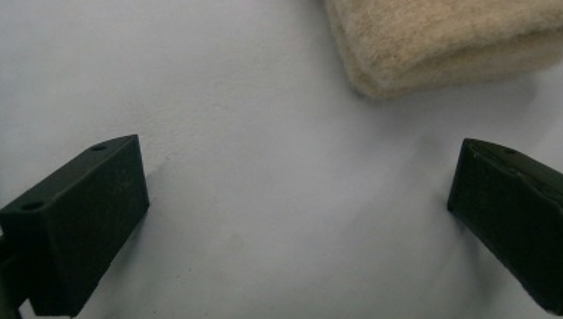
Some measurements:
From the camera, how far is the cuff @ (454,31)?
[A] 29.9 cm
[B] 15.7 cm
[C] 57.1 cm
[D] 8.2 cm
[D]
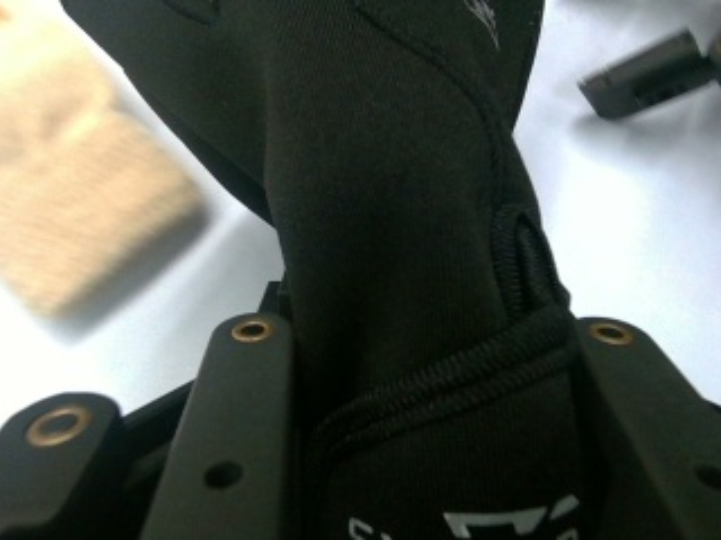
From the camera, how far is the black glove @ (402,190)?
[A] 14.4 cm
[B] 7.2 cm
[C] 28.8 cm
[B]
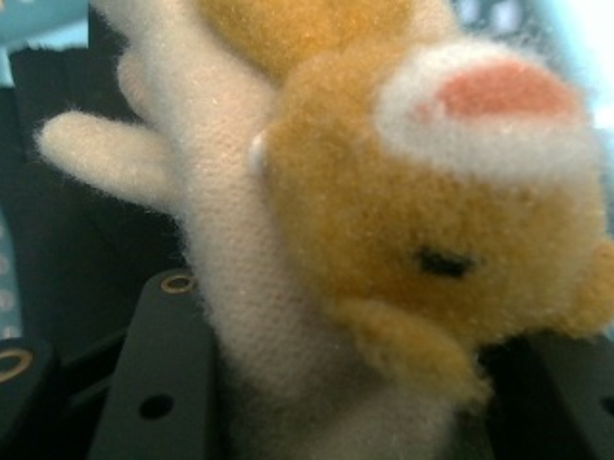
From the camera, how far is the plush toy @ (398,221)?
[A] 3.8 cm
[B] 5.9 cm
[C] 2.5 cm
[B]
